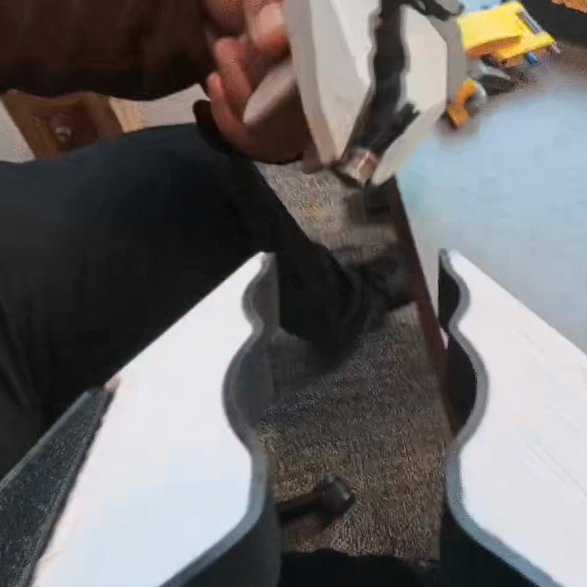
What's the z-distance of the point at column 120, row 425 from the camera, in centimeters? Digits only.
8.8
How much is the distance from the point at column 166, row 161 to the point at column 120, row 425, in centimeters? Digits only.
45.1
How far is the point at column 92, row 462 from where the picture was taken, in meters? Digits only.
0.082
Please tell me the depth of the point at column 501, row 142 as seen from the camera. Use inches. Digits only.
12.6
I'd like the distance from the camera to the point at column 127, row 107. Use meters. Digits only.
1.270
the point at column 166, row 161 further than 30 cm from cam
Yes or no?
yes
